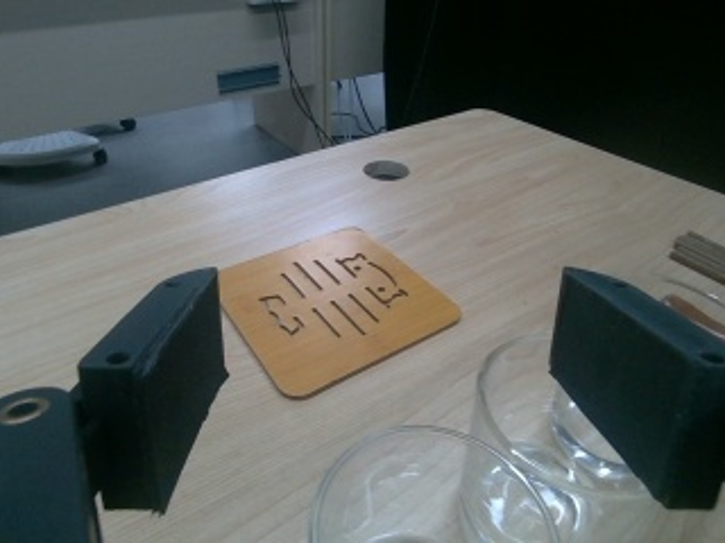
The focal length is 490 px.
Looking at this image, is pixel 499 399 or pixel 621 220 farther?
pixel 621 220

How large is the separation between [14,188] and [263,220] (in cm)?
168.7

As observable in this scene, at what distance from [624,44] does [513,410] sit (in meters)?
1.22

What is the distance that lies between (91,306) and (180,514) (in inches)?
7.07

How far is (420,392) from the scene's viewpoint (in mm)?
292

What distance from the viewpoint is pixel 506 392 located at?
22.2 centimetres

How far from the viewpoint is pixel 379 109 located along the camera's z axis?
6.783ft

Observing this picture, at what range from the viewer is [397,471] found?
17.9 cm

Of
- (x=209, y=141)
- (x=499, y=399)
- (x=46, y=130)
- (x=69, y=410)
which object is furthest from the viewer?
(x=209, y=141)

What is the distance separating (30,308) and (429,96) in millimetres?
1421

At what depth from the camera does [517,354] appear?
0.694ft

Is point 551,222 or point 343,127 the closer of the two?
point 551,222

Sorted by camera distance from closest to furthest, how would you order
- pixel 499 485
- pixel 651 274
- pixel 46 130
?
pixel 499 485 → pixel 651 274 → pixel 46 130

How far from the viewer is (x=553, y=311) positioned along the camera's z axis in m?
0.36

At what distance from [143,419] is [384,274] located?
1.041 feet

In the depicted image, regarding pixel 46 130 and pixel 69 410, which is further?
pixel 46 130

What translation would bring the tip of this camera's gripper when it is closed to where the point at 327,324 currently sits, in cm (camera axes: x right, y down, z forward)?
(-2.8, 2.9, 21.9)

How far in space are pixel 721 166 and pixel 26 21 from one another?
5.218 ft

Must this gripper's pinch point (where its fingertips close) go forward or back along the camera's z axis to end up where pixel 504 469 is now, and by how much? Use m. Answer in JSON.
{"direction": "forward", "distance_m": 0.050}

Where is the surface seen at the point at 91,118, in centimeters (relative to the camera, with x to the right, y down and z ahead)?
(-75.5, -42.7, 132.6)

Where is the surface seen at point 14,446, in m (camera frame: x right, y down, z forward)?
(-0.039, 0.020, 0.053)

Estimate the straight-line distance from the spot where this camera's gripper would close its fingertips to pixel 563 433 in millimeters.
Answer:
175

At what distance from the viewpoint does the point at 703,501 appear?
0.238ft

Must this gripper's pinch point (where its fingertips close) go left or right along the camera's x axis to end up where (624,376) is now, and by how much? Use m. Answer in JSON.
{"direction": "right", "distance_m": 0.039}

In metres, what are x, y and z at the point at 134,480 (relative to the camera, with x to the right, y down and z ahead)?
(-0.032, 0.029, 0.066)

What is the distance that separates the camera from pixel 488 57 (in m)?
1.55

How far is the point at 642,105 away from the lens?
3.806ft
